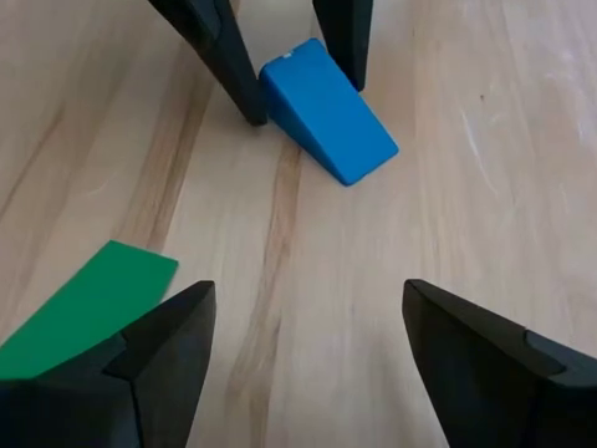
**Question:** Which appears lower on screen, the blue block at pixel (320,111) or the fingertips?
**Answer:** the fingertips

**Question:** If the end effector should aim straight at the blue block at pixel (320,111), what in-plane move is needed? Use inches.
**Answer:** 0.3 right, 1.6 up

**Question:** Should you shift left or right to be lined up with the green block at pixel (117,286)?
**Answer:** left

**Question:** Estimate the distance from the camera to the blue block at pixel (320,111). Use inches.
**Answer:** 6.1

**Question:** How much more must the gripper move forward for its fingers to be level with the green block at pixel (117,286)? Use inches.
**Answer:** 1.0

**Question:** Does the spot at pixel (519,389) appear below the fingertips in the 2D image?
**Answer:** yes

